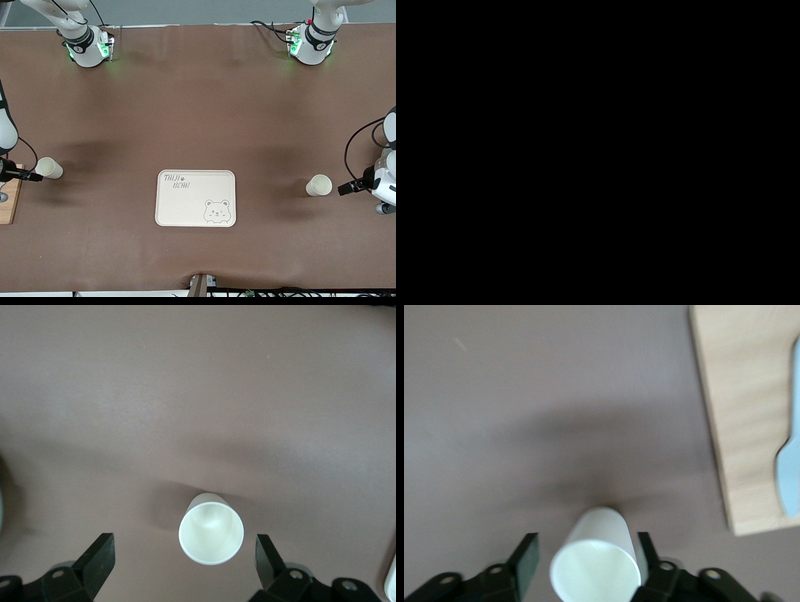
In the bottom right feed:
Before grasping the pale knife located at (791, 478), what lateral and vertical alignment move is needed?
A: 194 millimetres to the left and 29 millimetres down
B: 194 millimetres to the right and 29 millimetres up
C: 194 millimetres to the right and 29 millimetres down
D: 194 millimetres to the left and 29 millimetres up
B
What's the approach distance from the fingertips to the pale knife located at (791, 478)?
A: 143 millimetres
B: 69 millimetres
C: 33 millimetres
B
